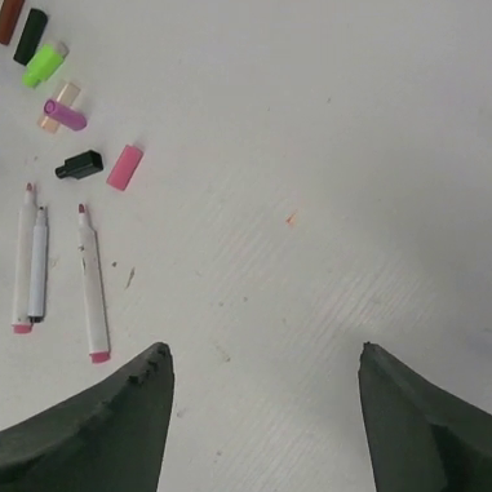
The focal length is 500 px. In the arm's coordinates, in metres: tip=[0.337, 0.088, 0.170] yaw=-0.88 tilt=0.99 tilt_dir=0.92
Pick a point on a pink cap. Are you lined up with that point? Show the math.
Pink cap: at (124, 168)
Where the gripper would land if it went straight down: (354, 342)
Error right in the picture ≈ -0.155 m
Error up in the picture ≈ 0.117 m
Picture right, in the arm's axes = (cos(yaw), sin(yaw)) = (cos(-0.88), sin(-0.88)) = (0.637, -0.771)
Picture up, in the arm's axes = (-sin(yaw), cos(yaw)) = (0.771, 0.637)
Move = error right * picture right + error up * picture up = -0.155 * (0.637, -0.771) + 0.117 * (0.771, 0.637) = (-0.009, 0.194) m
Target = tip + move = (0.337, 0.088) + (-0.009, 0.194) = (0.328, 0.282) m
Distance to move = sqrt((-0.009)^2 + 0.194^2) = 0.194 m
Lined up (within 0.02 m)? 0.194 >= 0.02, so no
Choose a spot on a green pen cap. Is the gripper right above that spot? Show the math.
Green pen cap: at (47, 60)
Where the gripper would land if it went straight down: (354, 342)
Error right in the picture ≈ -0.221 m
Error up in the picture ≈ 0.205 m
Picture right, in the arm's axes = (cos(yaw), sin(yaw)) = (cos(-0.88), sin(-0.88)) = (0.637, -0.771)
Picture up, in the arm's axes = (-sin(yaw), cos(yaw)) = (0.771, 0.637)
Move = error right * picture right + error up * picture up = -0.221 * (0.637, -0.771) + 0.205 * (0.771, 0.637) = (0.017, 0.301) m
Target = tip + move = (0.337, 0.088) + (0.017, 0.301) = (0.354, 0.389) m
Distance to move = sqrt(0.017^2 + 0.301^2) = 0.301 m
Lined up (within 0.02 m)? 0.301 >= 0.02, so no
